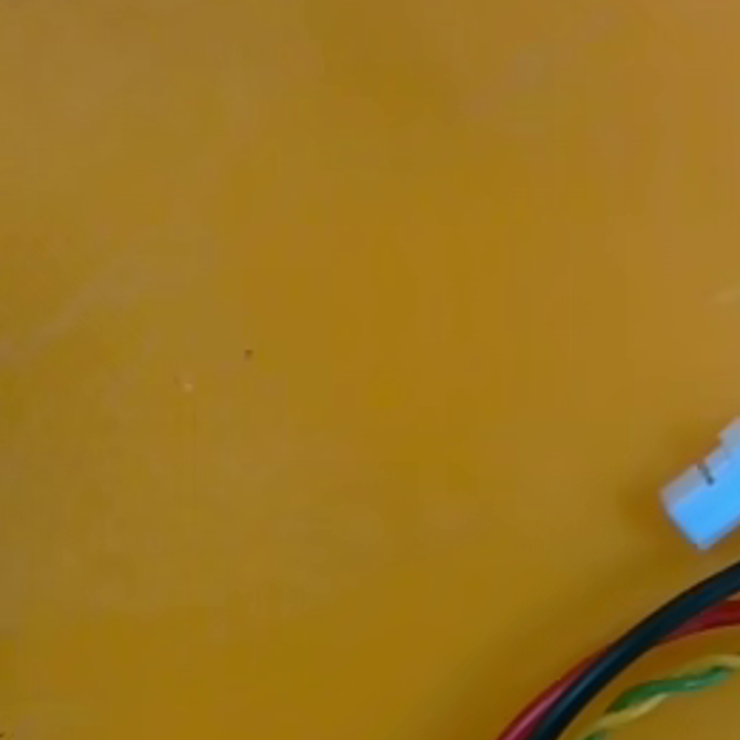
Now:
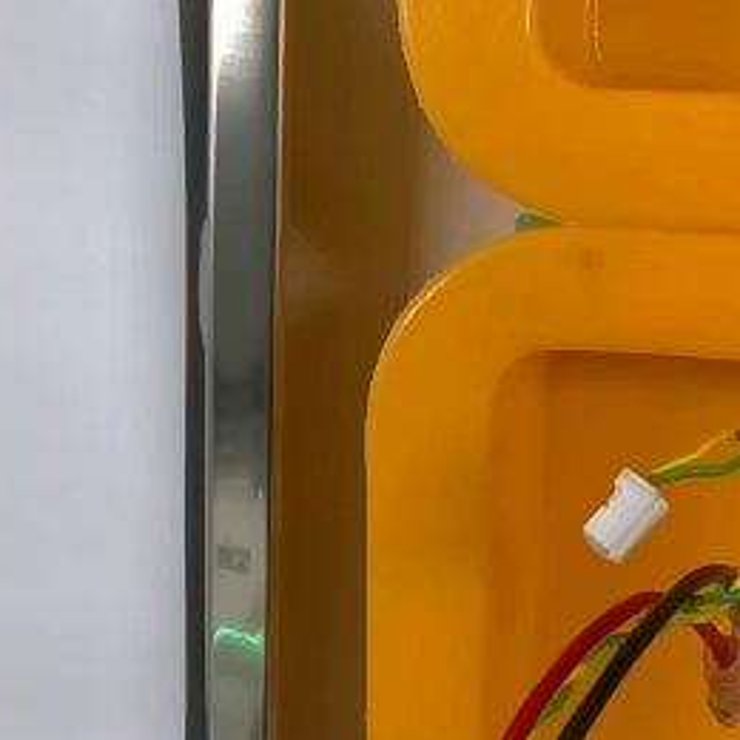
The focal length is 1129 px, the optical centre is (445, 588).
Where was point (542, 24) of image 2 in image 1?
out of view
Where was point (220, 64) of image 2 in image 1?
out of view
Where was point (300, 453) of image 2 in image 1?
out of view
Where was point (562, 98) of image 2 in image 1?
out of view
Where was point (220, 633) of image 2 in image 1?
out of view
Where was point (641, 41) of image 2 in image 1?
out of view
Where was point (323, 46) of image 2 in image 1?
out of view
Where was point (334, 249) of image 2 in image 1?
out of view
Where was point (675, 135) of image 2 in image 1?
out of view
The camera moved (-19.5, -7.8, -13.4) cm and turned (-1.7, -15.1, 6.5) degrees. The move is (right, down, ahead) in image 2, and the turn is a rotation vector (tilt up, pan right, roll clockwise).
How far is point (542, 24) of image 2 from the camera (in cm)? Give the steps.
Same point in image 1: out of view, so can't triangulate
Depth ≈ 12.9 cm
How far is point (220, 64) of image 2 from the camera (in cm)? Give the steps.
Same point in image 1: out of view, so can't triangulate
Depth ≈ 17.0 cm
